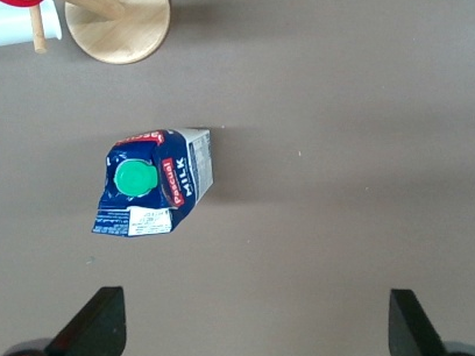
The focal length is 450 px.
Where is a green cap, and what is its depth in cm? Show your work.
Location: (135, 178)
Edge pixels: (114, 177), (157, 177)
Size in pixels = 157 − 114 = 43 px
Actual size ≈ 3.6 cm
Depth = focal length × actual size ÷ size in pixels = 450 × 3.6 ÷ 43 = 37.7 cm
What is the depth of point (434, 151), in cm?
58.3
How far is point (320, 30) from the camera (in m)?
0.560
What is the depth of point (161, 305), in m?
0.610
